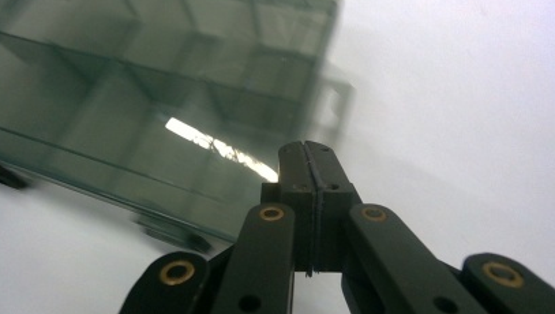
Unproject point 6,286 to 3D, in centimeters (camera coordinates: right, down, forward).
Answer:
(-13.9, 6.6, 15.2)

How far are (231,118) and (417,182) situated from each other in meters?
0.110

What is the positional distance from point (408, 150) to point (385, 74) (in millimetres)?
52

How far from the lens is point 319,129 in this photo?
173mm

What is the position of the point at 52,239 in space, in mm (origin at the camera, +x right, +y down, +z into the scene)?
(-122, 45, 159)

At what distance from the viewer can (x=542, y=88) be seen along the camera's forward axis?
0.173 m

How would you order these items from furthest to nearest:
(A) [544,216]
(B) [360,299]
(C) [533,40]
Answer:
(C) [533,40], (A) [544,216], (B) [360,299]

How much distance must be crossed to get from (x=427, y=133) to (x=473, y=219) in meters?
0.050

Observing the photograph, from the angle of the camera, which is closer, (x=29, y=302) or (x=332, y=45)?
(x=29, y=302)

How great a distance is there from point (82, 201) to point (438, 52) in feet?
0.764

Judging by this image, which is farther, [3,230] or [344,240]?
[3,230]

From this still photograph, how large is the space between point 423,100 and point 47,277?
0.748 feet

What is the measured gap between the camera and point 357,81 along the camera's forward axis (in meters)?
0.184

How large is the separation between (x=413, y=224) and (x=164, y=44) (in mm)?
191

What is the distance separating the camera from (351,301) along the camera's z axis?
7.3cm

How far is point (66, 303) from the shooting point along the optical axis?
5.77 inches

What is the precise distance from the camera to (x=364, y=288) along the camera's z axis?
6.6cm

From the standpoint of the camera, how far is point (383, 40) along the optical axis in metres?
0.194

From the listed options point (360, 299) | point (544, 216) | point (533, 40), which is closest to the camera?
point (360, 299)

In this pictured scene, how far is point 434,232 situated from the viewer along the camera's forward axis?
0.147m

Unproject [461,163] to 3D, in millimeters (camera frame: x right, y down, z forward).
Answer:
(99, 3, 159)

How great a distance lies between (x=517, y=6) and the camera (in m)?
0.197

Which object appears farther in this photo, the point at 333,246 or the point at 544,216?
the point at 544,216
